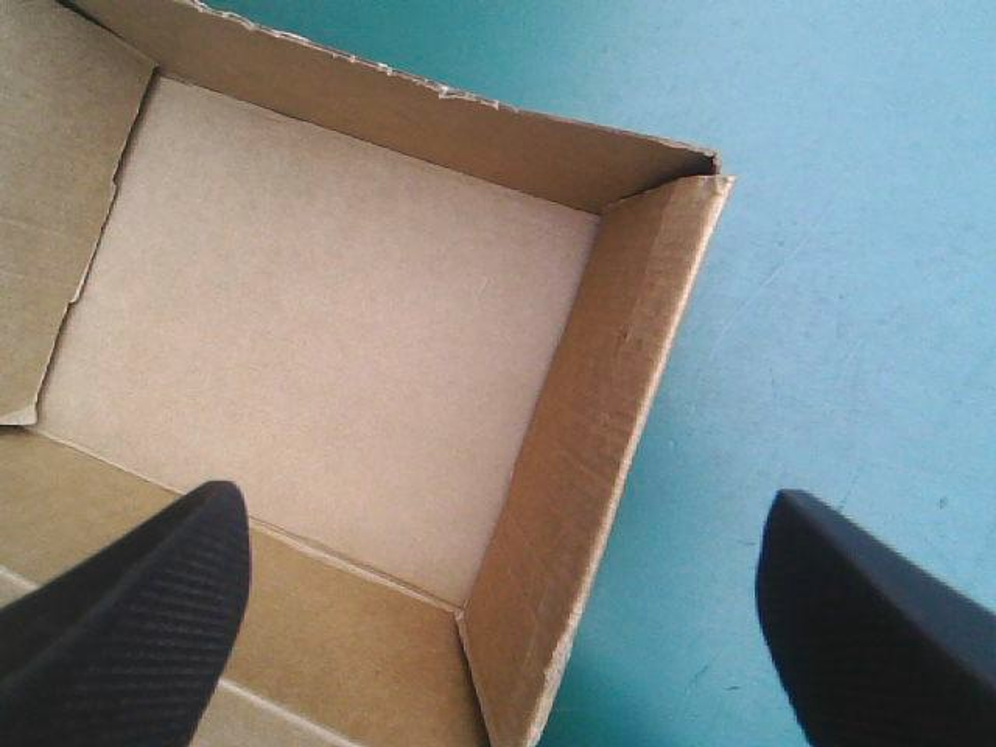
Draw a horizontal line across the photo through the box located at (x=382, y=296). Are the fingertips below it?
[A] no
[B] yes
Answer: B
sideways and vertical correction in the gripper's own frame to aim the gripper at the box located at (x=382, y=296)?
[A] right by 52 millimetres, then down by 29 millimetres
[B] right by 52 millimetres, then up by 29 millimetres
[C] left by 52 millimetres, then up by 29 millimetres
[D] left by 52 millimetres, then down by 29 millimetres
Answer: D
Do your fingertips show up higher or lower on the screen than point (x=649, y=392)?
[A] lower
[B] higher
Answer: A
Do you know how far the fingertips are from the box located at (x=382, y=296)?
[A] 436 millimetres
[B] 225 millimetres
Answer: B
